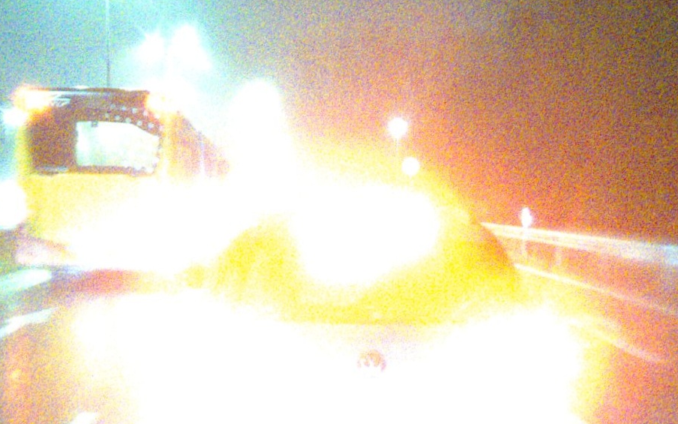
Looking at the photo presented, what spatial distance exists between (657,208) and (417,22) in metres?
32.1

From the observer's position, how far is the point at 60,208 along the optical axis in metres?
18.5

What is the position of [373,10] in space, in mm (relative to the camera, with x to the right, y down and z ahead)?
(138, -769, 4844)

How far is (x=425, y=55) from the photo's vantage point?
4708 mm

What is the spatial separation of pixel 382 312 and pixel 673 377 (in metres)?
6.75

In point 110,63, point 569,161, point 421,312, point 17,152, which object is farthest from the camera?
point 569,161

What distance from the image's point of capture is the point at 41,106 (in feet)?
60.5

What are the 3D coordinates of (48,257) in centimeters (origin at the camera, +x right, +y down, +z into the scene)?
(-445, 67, 1850)

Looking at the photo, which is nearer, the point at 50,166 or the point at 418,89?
the point at 418,89

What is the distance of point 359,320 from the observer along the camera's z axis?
4.70 metres

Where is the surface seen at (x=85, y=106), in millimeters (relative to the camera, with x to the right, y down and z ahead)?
(-3901, -1531, 18525)

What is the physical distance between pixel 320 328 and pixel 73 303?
14.4 m

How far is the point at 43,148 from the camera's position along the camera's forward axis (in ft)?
60.8

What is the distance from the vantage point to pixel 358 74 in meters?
4.63

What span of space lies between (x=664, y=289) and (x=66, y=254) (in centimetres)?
951

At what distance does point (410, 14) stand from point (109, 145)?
46.6 ft

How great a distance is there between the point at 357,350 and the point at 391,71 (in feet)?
3.49

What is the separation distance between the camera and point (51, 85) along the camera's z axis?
60.2ft

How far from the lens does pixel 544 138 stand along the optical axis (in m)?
53.6

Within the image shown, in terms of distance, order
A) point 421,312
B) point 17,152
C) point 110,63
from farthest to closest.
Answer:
point 110,63 → point 17,152 → point 421,312

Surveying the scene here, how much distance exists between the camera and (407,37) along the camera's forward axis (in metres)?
4.73

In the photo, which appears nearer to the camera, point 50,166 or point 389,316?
point 389,316

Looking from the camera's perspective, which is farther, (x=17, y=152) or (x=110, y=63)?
(x=110, y=63)
